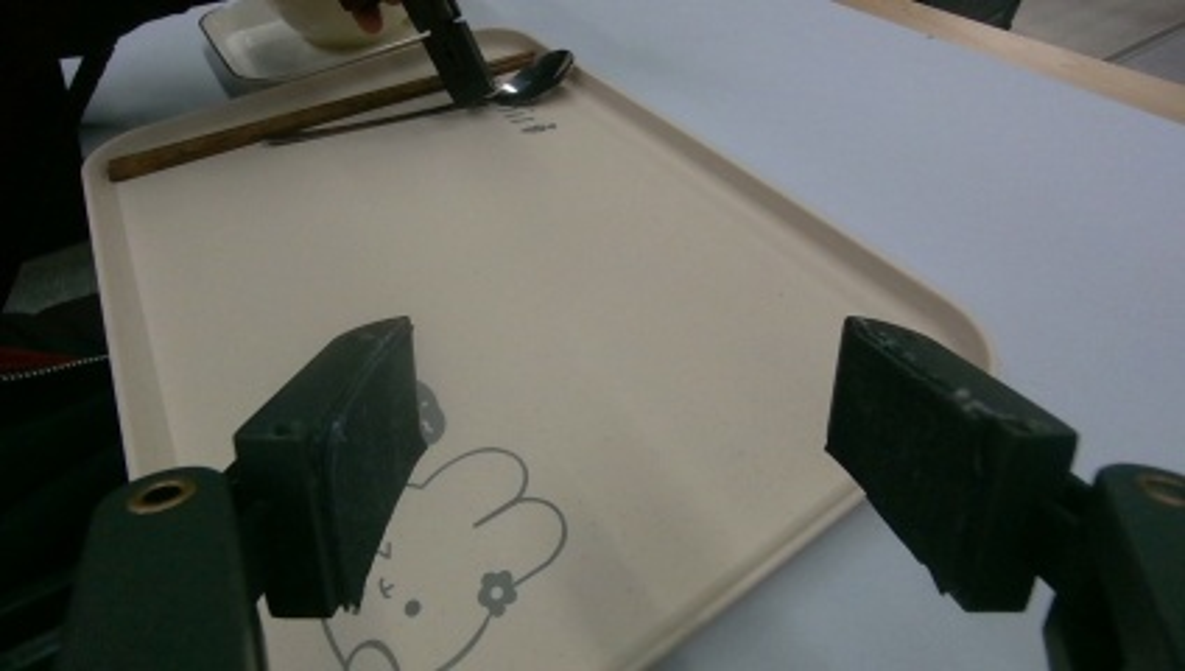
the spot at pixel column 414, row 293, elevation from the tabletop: 0.0 centimeters
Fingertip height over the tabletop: 8.7 centimeters
